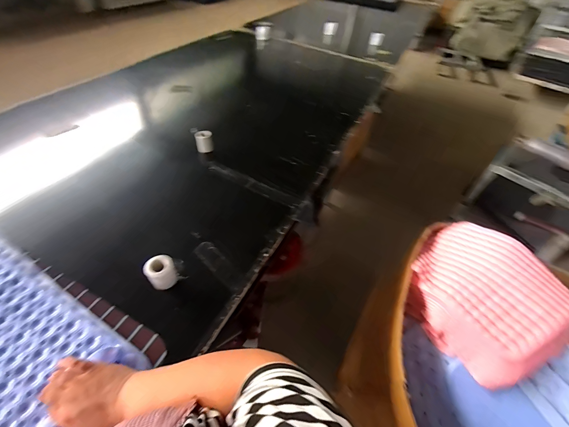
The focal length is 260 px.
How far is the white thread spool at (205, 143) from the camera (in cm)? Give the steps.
Edges: (203, 130), (203, 153)
True size ≈ 8.2 cm
Apparent size = 153 - 130 = 23 px
Distance = focal length * true size / apparent size = 260 * 8.2 / 23 = 92.7 cm
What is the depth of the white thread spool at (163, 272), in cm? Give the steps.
Edges: (152, 257), (170, 287)
True size ≈ 8.0 cm
Apparent size = sqrt((170 - 152)^2 + (287 - 257)^2) = 35 px
Distance = focal length * true size / apparent size = 260 * 8.0 / 35 = 59.4 cm
